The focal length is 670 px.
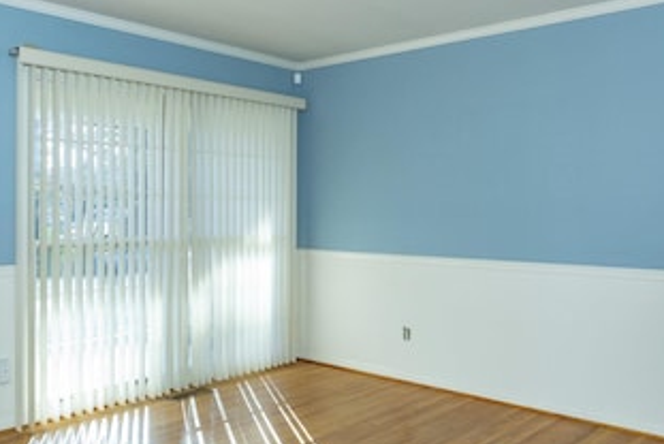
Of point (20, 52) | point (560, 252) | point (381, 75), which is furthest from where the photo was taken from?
point (381, 75)

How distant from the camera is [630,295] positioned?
445 centimetres

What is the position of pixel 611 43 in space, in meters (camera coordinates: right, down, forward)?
(1.78, -1.15, 4.53)

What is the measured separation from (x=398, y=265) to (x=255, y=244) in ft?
3.96

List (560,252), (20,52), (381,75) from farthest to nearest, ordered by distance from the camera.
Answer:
(381,75)
(560,252)
(20,52)

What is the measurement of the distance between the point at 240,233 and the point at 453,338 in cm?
188

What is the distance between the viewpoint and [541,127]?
4.84m

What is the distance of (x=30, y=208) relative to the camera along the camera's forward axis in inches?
160

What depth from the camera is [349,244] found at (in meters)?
5.87

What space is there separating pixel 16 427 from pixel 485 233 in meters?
3.48

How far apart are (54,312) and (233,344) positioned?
170cm

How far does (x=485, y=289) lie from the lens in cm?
507

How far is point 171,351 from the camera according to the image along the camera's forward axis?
4951mm

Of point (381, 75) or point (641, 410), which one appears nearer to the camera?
point (641, 410)

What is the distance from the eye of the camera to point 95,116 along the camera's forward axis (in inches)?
173

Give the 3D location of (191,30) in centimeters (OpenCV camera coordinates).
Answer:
(-107, -144, 496)

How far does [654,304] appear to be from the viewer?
436cm

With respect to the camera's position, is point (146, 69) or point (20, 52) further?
point (146, 69)

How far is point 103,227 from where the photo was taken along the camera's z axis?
14.6 ft

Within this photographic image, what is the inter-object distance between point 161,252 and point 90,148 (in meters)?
0.94

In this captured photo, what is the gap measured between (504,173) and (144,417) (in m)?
3.05

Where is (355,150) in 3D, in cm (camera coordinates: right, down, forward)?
(18, -61, 581)
